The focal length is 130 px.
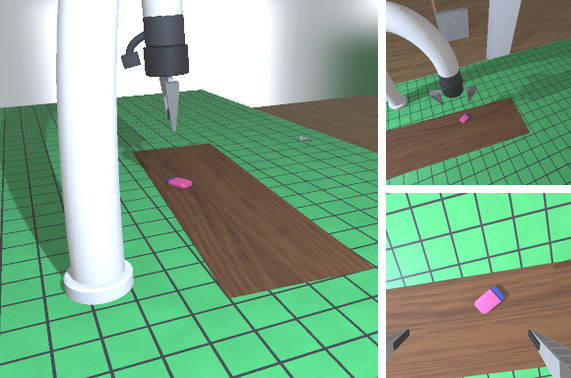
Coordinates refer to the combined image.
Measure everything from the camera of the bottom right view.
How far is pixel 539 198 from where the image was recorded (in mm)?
216

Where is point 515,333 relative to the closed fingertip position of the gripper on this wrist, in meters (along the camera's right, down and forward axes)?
(0.082, 0.054, 0.147)

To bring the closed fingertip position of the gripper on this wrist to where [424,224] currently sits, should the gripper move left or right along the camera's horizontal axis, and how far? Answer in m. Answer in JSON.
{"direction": "left", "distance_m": 0.083}

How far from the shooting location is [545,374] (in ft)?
0.934

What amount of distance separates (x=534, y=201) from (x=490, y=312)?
0.666ft

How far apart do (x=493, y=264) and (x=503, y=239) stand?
46 mm

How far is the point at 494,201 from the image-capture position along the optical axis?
21.8cm

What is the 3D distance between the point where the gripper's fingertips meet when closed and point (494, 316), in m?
0.147

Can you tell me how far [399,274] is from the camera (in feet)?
0.805

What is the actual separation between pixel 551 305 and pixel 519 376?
0.167m

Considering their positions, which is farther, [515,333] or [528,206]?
[515,333]

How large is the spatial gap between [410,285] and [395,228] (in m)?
0.100

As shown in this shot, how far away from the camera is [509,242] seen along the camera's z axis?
231 millimetres

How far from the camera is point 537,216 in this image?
0.728ft

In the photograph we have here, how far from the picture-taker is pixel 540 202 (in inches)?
8.57

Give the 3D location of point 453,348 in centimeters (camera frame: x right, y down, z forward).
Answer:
(-5.1, 13.0, 27.5)

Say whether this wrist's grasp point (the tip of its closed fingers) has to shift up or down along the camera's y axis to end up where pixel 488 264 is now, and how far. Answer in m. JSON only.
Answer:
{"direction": "up", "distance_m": 0.079}

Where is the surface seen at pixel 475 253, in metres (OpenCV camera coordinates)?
(-0.005, -0.056, 0.236)

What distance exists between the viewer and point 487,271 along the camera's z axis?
0.794ft

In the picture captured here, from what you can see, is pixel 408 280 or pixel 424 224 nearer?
pixel 424 224

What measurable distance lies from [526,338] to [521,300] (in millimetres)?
80

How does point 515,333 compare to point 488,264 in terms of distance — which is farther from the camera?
point 515,333

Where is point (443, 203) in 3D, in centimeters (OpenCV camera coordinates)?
(-5.7, -13.4, 22.0)

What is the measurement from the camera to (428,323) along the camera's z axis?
0.264 metres

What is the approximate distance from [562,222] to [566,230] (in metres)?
0.015
